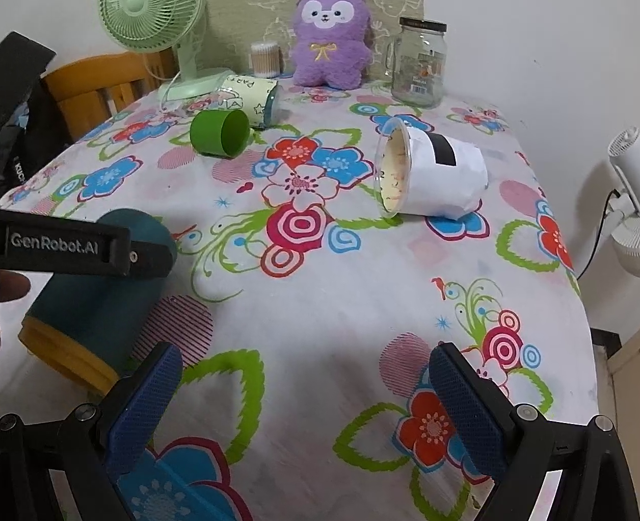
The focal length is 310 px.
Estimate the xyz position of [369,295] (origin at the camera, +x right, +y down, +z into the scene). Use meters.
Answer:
(0.030, 0.022, 0.192)

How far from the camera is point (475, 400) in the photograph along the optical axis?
7.9 cm

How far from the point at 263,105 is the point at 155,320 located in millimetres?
267

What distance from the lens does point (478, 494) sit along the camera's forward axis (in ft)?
0.353

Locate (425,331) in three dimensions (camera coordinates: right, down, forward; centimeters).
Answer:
(6.2, 4.2, 17.3)

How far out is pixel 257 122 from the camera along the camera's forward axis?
34.4 centimetres

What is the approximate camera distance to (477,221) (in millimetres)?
242

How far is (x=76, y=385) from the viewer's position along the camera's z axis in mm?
140

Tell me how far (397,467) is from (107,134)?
572 millimetres

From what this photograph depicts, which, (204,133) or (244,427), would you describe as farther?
(204,133)

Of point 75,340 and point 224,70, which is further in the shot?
point 224,70

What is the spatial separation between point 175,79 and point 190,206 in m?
0.469

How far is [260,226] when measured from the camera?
0.236 metres

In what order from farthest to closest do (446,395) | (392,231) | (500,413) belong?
(392,231) → (446,395) → (500,413)

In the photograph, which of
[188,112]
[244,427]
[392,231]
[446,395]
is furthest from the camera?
[188,112]

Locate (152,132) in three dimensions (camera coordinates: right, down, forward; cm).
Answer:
(-24.4, -18.8, 38.6)

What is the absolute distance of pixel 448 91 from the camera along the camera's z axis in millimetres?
514

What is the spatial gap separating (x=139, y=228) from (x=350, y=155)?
220mm

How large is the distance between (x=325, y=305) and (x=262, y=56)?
1.809ft

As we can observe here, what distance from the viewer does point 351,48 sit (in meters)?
0.434

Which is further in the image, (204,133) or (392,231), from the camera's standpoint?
(204,133)

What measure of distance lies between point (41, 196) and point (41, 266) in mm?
375

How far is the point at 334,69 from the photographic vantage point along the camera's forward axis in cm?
45.3
